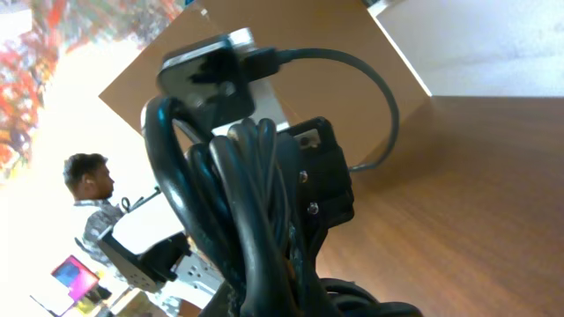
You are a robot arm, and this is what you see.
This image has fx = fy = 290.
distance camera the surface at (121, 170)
In camera coordinates, the surface at (121, 170) has a depth of 101.9 inches.

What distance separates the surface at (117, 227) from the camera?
The photo places the surface at (117, 227) at a depth of 16.1 inches.

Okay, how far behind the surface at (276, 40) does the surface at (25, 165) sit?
Taking the surface at (276, 40) as the reference, the surface at (25, 165) is farther away by 60.5 inches.

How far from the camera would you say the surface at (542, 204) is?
The surface at (542, 204) lies at roughly 19.5 inches from the camera.

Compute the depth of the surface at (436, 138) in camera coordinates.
The photo places the surface at (436, 138) at a depth of 33.5 inches.

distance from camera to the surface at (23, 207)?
The surface at (23, 207) is at a depth of 98.8 inches.

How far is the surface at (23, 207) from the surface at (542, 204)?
The direct distance between the surface at (23, 207) and the surface at (542, 204) works out to 134.3 inches.

